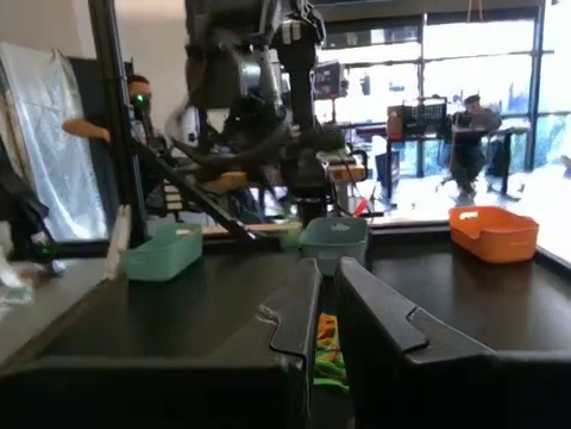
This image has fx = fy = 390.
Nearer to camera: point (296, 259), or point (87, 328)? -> Point (87, 328) is in front.
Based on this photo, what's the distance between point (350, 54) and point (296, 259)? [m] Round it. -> Around 3.29 meters, point to point.
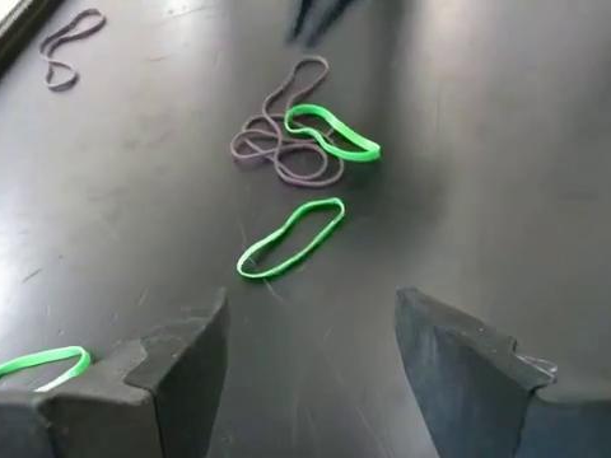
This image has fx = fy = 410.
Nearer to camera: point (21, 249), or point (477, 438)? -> Point (477, 438) is in front.
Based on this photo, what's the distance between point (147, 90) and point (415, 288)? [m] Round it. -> Around 0.28 meters, point to point.
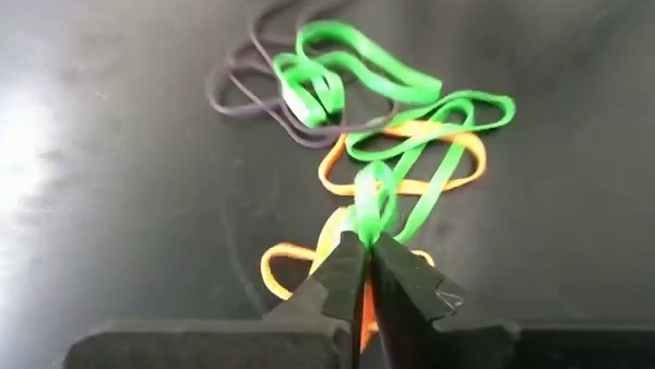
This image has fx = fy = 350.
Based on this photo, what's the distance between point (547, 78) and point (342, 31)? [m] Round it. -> Around 0.10 meters, point to point.
